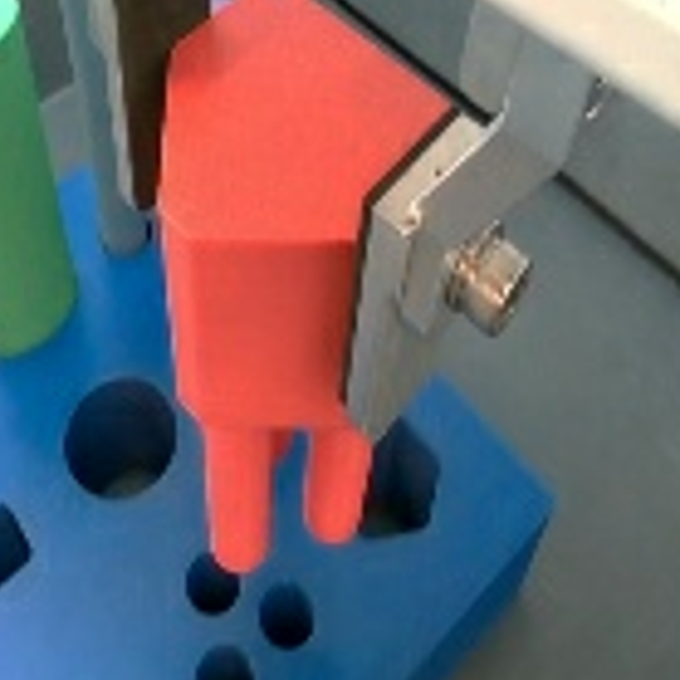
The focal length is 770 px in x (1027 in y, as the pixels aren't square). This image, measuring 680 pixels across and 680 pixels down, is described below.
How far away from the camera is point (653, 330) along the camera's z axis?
0.39 m

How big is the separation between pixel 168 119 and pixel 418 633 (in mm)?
167

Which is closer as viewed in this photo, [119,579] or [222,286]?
[222,286]

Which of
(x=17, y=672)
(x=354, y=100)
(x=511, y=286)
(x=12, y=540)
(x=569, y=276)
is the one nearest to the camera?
(x=511, y=286)

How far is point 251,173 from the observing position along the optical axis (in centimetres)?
12.3

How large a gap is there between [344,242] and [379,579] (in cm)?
15.9

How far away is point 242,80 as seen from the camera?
134 millimetres

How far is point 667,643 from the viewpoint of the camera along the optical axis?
311mm

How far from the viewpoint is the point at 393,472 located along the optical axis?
1.031 ft

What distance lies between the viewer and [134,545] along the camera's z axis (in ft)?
0.84

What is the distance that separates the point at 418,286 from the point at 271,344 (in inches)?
1.25

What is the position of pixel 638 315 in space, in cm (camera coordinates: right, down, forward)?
(14.3, -0.8, 39.5)

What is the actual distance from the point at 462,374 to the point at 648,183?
0.13m

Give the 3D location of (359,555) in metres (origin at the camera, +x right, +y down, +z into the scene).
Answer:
(0.006, 0.056, 0.263)

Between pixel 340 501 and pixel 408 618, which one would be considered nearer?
pixel 340 501

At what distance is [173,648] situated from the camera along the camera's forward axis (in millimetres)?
240

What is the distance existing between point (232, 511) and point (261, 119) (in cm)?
7.5

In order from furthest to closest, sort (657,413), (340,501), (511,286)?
(657,413)
(340,501)
(511,286)

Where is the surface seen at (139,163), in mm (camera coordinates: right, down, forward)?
(-39, -26, 148)

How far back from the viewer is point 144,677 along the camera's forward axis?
9.23 inches

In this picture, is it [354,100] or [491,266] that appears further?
[354,100]

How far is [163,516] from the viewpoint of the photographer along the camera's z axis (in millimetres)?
264

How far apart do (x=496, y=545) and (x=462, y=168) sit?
18.1 centimetres
